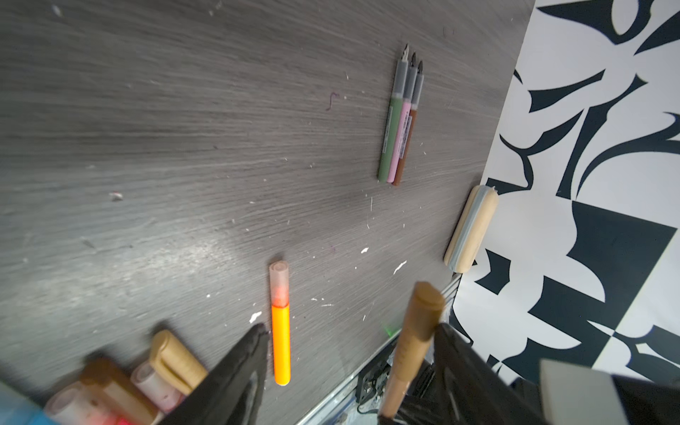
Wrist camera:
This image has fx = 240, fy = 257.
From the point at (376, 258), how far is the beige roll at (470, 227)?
26.5 cm.
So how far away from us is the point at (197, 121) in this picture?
13.2 cm.
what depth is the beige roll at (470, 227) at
47.9 cm.
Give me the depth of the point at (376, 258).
31.6 cm.
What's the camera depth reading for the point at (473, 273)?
64.5 cm.
